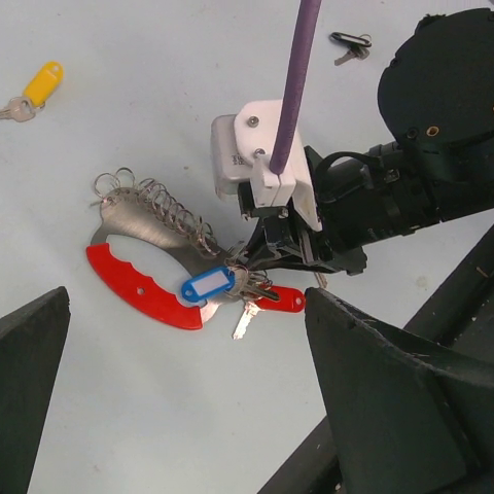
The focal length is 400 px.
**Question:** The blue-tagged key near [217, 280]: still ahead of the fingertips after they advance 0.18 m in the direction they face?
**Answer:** nope

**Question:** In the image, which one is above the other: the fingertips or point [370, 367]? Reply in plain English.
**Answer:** The fingertips appear above point [370, 367] in the image.

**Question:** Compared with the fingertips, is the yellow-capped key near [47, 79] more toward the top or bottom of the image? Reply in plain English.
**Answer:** The yellow-capped key near [47, 79] is nearer the top of the image than the fingertips.

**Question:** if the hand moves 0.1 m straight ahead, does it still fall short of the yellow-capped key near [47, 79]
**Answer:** yep

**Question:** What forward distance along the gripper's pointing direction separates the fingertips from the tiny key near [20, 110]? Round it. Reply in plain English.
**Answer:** About 0.26 m.

